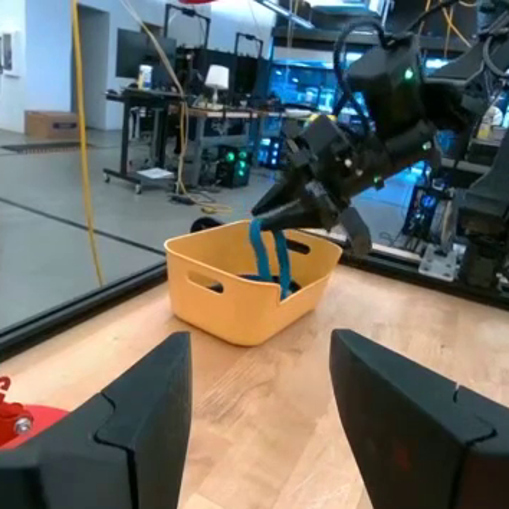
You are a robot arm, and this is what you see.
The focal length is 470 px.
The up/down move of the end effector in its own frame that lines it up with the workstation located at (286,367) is one hundred eighty-seven millimetres down.
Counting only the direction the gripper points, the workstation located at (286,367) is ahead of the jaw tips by two hundred eighty-four millimetres.
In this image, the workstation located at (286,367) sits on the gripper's right.
